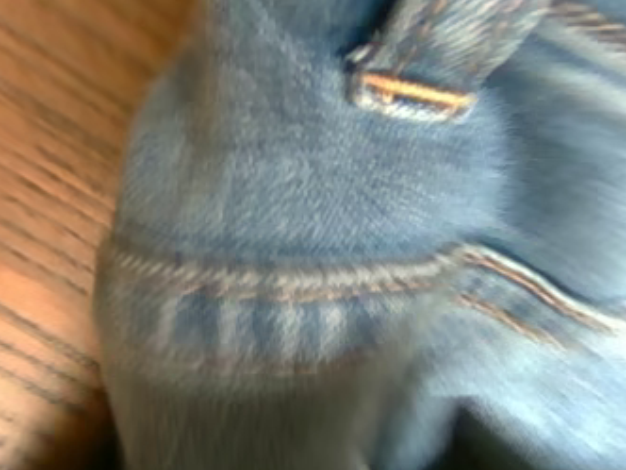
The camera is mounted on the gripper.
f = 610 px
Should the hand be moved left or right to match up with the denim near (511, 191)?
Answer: right
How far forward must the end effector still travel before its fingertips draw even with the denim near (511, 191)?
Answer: ~6.7 cm
